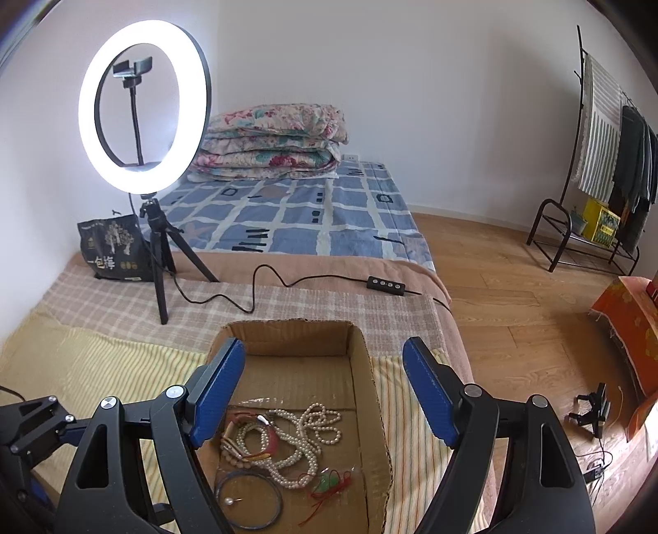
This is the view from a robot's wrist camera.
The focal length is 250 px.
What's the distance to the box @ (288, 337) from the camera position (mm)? Close to 305 millimetres.
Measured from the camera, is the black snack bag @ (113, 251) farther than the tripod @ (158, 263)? Yep.
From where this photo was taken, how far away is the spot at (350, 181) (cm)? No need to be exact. Its depth is about 101 centimetres.
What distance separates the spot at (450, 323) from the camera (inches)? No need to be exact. Estimated at 15 inches.
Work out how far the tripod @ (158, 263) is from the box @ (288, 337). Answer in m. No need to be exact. I'd say 0.24 metres.
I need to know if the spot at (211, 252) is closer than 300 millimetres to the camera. Nope.
